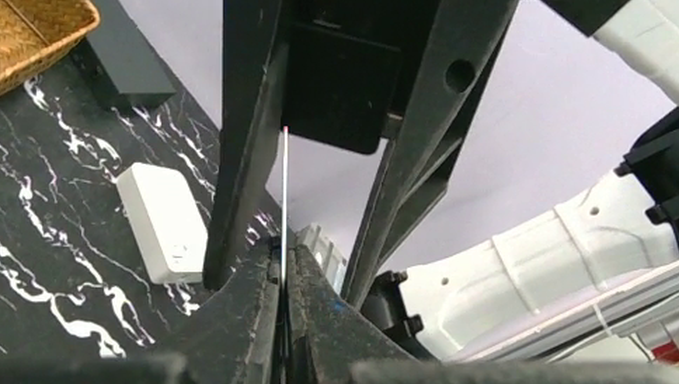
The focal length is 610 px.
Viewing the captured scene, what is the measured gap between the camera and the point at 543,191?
0.763m

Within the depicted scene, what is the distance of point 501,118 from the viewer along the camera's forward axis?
728mm

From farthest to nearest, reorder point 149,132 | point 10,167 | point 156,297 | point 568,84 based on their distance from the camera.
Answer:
1. point 568,84
2. point 149,132
3. point 156,297
4. point 10,167

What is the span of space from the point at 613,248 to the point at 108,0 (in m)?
0.524

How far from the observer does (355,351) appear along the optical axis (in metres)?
0.081

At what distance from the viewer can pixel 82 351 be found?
379 mm

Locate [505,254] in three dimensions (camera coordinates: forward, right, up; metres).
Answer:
(0.472, 0.125, -0.047)

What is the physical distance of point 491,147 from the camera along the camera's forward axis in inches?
29.34

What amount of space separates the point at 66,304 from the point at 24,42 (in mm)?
242

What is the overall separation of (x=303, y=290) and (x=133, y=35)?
0.583m

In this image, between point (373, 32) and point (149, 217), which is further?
point (149, 217)

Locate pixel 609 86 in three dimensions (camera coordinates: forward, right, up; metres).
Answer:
(0.702, 0.302, 0.120)

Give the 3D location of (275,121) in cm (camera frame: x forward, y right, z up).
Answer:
(19.7, -2.1, 2.3)

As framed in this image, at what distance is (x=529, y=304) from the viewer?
47.1cm

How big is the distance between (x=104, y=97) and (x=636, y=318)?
672 millimetres

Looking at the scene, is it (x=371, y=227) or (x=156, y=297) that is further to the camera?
(x=156, y=297)

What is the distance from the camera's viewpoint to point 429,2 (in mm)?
185

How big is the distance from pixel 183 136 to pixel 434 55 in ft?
1.680

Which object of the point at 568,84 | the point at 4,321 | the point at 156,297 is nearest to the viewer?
the point at 4,321

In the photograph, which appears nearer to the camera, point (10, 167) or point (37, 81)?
point (10, 167)

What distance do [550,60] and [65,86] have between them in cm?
51.3

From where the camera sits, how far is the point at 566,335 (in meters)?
0.790

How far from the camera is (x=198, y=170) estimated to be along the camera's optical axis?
638mm
